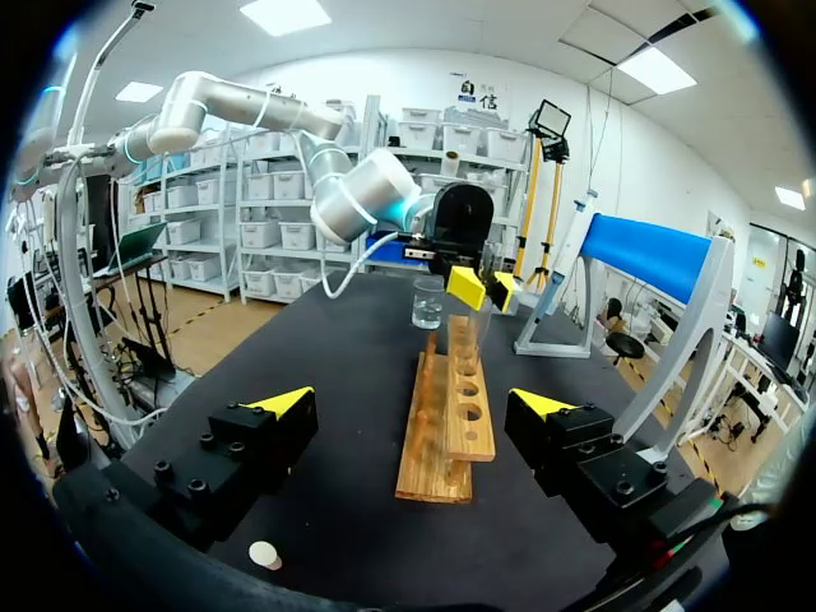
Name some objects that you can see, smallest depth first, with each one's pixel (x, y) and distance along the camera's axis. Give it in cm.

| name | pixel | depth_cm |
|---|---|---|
| black stool | [624, 344] | 136.0 |
| white storage bin | [501, 144] | 160.9 |
| white storage bin | [460, 138] | 165.9 |
| white storage bin | [409, 115] | 167.2 |
| white storage bin | [418, 135] | 173.0 |
| white storage bin | [263, 144] | 173.6 |
| white storage bin | [287, 185] | 184.3 |
| white storage bin | [208, 191] | 185.3 |
| white storage bin | [259, 186] | 189.3 |
| white storage bin | [254, 235] | 197.1 |
| white storage bin | [295, 235] | 200.4 |
| white storage bin | [288, 286] | 209.8 |
| white storage bin | [259, 283] | 210.0 |
| white storage bin | [203, 268] | 221.3 |

